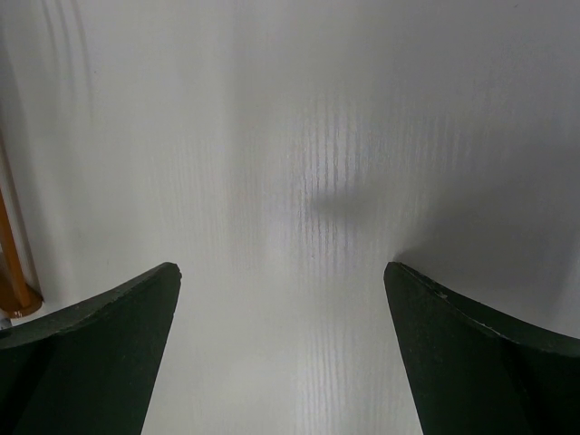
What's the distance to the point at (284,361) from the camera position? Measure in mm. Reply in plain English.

Somewhere near 208 mm.

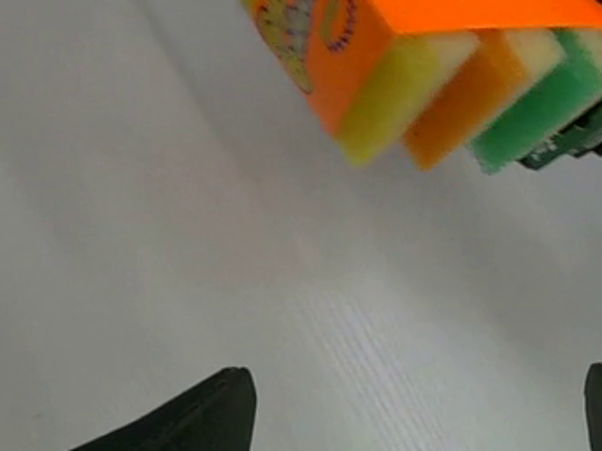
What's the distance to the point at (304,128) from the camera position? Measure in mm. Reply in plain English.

Somewhere near 388 mm.

